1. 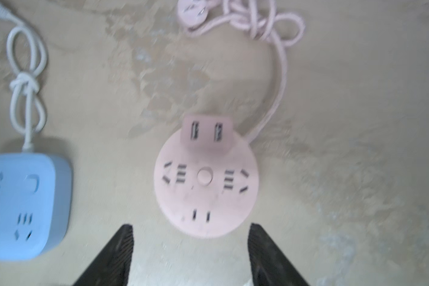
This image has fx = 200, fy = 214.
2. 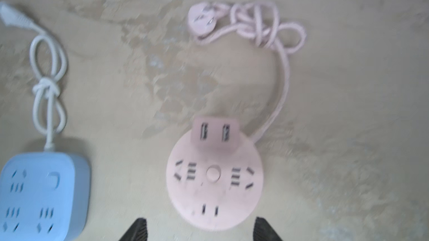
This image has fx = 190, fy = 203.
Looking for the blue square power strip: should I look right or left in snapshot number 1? left
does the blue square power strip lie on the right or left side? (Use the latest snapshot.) left
